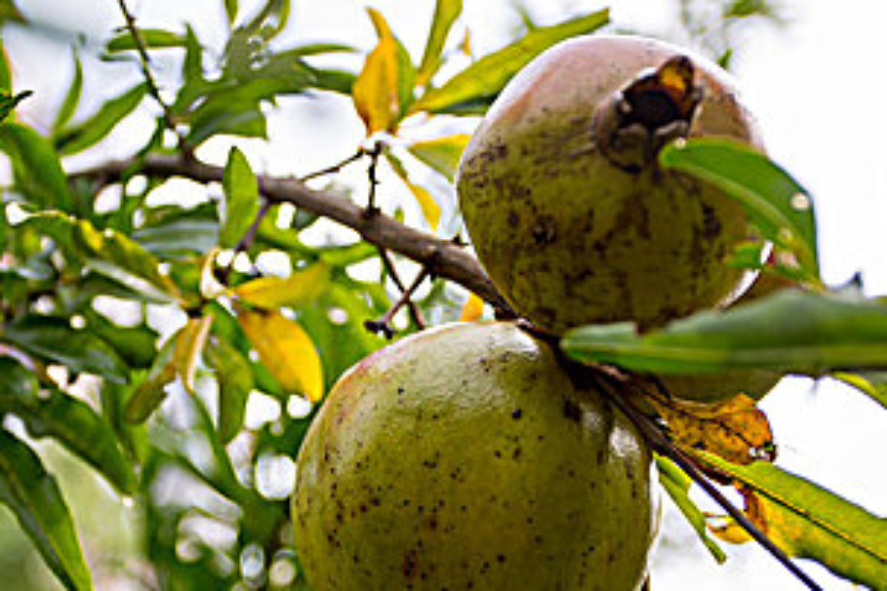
please estimate depth for the yellow leaf @ <382, 80>
No need to be exact.
Answer:
About 47 centimetres.
please estimate depth for the tree branch @ <335, 212>
No need to be exact.
Answer:
About 48 centimetres.
please estimate depth for the narrow pointed leaf @ <803, 337>
No need to be exact.
Answer:
About 25 centimetres.
please estimate depth for the green pomegranate @ <472, 510>
No need to be exact.
Answer:
About 36 centimetres.
please estimate depth for the thin twig @ <815, 586>
No need to be exact.
Answer:
About 34 centimetres.
